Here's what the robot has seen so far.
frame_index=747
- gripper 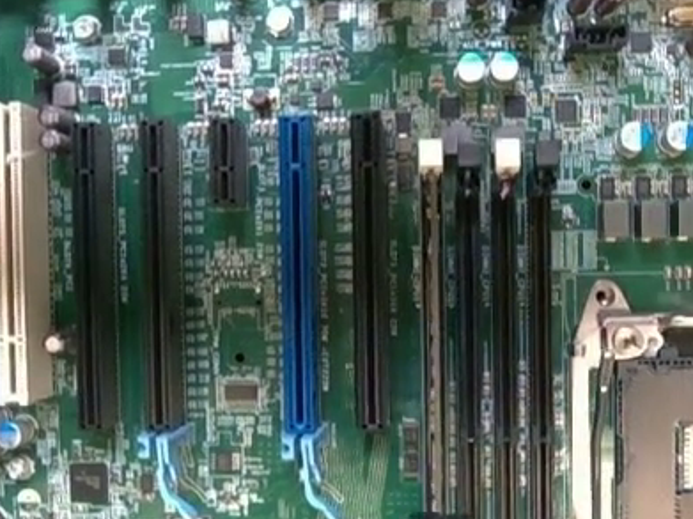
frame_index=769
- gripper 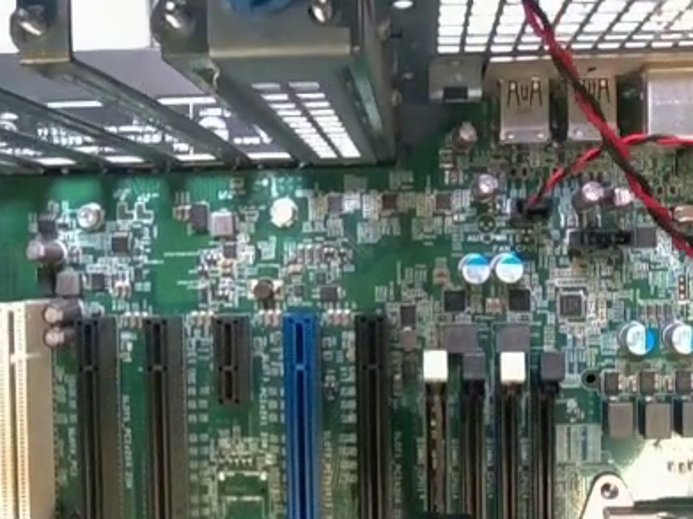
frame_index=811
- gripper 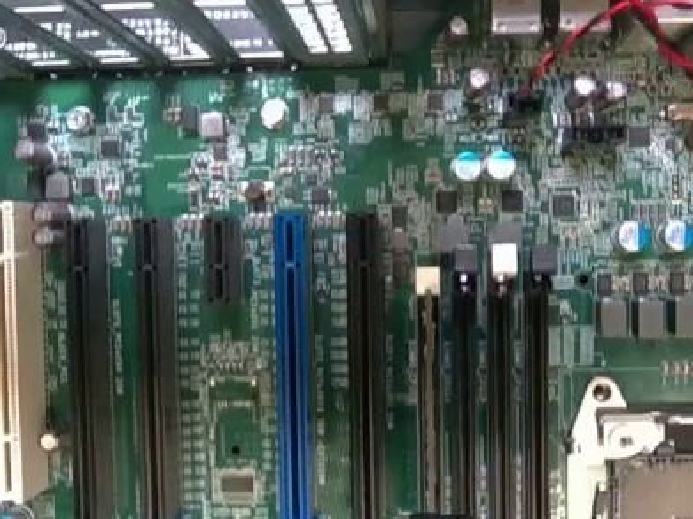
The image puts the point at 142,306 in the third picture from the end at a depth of 8.3 in.
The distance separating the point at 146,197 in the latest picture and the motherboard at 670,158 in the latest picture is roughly 6.0 in.
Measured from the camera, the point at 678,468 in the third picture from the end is 7.7 in away.
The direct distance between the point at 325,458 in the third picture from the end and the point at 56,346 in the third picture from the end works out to 3.3 in.
